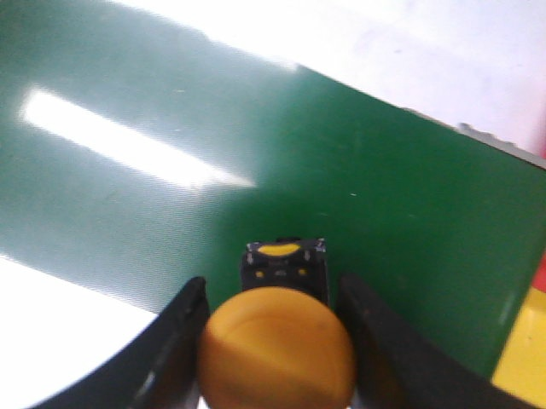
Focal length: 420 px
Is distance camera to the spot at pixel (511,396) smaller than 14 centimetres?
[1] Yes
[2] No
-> [1]
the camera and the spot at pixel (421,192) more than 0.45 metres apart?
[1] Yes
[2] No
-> [2]
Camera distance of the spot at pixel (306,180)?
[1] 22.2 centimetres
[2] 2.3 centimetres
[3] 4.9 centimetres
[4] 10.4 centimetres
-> [1]
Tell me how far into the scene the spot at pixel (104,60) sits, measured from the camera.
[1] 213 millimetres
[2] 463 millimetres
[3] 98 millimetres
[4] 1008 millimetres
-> [1]
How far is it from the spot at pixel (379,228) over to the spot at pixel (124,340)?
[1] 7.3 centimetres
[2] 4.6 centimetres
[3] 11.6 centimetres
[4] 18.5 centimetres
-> [4]
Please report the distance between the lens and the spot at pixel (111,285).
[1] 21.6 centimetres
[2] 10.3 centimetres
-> [1]
